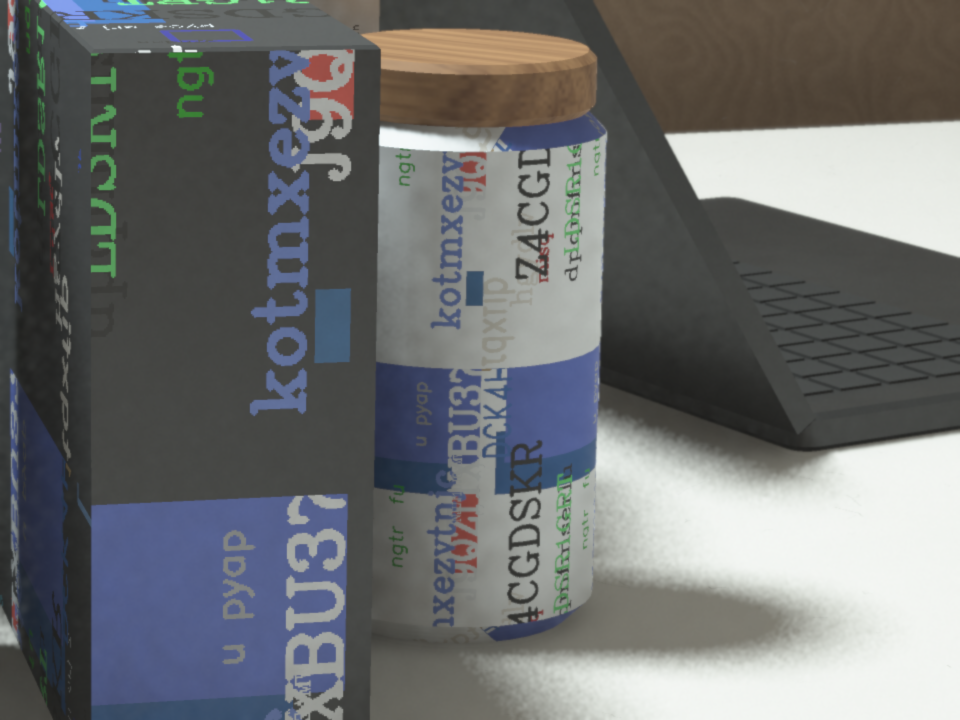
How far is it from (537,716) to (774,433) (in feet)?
0.883

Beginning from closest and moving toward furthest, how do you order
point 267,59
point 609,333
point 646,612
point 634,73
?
point 267,59 < point 646,612 < point 609,333 < point 634,73

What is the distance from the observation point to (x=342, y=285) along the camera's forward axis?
2.533 feet

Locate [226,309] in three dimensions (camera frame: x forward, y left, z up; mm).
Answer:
(767, 53, 11)

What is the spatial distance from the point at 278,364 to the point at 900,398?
0.384 metres

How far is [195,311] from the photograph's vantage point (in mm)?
765

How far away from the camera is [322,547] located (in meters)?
0.784

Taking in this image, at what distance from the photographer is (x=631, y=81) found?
103.0 cm

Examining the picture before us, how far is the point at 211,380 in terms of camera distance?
0.769 m

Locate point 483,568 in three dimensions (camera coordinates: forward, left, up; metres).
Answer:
(0.894, -0.001, -0.051)

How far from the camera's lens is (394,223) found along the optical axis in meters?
0.878

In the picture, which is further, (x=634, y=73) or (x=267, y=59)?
(x=634, y=73)

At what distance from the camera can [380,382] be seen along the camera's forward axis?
888 millimetres

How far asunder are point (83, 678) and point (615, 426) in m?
0.361

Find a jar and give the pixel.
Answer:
(486,333)

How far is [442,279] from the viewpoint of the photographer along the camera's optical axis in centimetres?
87.7

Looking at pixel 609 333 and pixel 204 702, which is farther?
pixel 609 333

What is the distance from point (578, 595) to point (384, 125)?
0.129m
